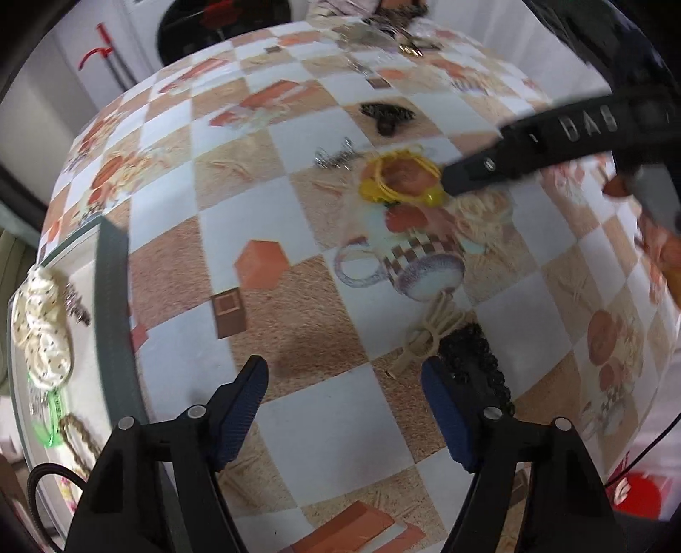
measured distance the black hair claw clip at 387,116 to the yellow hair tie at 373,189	76 mm
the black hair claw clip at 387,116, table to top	15 mm
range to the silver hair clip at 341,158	172 mm
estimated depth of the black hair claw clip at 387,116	171 mm
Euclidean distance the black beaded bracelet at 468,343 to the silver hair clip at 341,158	148 mm
